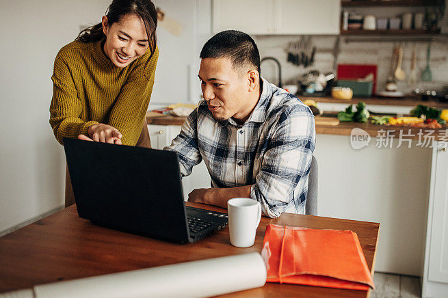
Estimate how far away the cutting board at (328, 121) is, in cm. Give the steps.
Endpoints: (314, 120), (339, 122)
Actual span ≈ 14.1 cm
Span in pixels = √((339 − 314)² + (122 − 120)²) = 25 px
Focal length ≈ 440 px
Distance from the camera = focal length × actual span / span in pixels = 440 × 14.1 / 25 = 248.2 cm
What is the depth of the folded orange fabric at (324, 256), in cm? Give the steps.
Endpoints: (261, 253), (366, 262)
Actual span ≈ 22.8 cm
Span in pixels = √((366 − 261)² + (262 − 253)²) = 105 px
Distance from the camera = focal length × actual span / span in pixels = 440 × 22.8 / 105 = 95.5 cm
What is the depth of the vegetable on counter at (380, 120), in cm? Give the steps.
Endpoints: (369, 117), (392, 117)
Actual span ≈ 13.5 cm
Span in pixels = 392 − 369 = 23 px
Distance from the camera = focal length × actual span / span in pixels = 440 × 13.5 / 23 = 258.3 cm
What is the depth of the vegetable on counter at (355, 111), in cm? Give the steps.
Endpoints: (337, 114), (369, 114)
Actual span ≈ 18.9 cm
Span in pixels = 369 − 337 = 32 px
Distance from the camera = focal length × actual span / span in pixels = 440 × 18.9 / 32 = 259.9 cm
